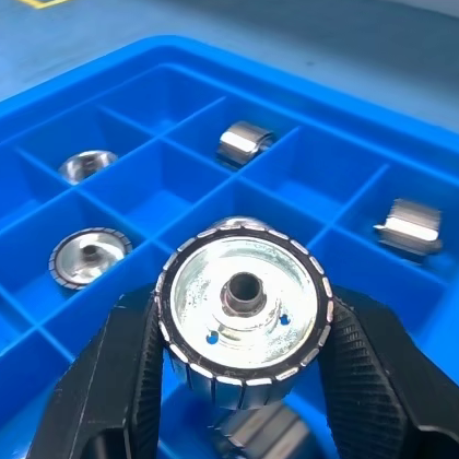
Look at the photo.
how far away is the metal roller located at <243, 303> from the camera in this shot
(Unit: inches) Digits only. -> 3.3
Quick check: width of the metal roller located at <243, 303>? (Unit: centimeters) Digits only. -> 3.4
